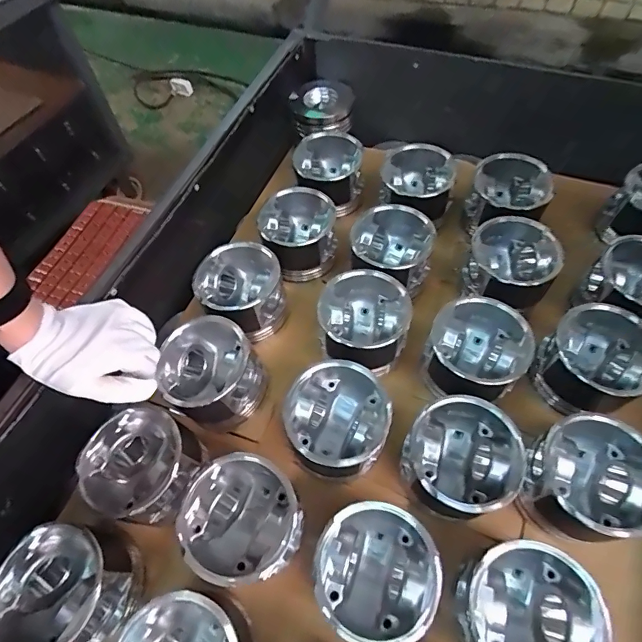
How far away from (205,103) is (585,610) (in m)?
1.929

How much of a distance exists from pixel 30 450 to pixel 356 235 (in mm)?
498

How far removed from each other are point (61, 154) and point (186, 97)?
2.523ft

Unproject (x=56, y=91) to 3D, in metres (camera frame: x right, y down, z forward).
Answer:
(-0.710, -0.616, 1.175)

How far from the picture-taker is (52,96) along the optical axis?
1177 millimetres

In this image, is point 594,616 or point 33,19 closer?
point 594,616

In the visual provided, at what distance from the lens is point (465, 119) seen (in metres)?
0.752

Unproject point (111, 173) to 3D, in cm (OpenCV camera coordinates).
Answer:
(-61.7, -43.5, 128.7)

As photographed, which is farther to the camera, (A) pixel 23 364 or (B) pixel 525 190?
(B) pixel 525 190

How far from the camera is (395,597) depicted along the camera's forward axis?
0.399 m

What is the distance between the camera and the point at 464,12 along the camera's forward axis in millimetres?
1916

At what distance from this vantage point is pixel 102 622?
0.412 metres

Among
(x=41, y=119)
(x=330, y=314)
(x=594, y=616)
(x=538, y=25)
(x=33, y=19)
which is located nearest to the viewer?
(x=594, y=616)

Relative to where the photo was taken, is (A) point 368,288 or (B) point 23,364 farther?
(A) point 368,288

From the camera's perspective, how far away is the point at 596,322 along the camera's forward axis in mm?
514

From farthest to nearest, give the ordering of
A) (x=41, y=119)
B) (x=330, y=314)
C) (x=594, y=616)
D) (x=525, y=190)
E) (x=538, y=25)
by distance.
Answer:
(x=538, y=25), (x=41, y=119), (x=525, y=190), (x=330, y=314), (x=594, y=616)

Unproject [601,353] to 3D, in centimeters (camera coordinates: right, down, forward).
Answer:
(34.1, 3.9, 53.3)

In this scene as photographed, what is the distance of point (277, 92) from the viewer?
75.7 centimetres

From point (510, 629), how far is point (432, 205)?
1.642 feet

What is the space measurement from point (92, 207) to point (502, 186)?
0.763 meters

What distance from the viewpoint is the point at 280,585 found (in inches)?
18.53

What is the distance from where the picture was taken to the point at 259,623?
452 millimetres

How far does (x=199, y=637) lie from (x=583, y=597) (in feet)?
1.143
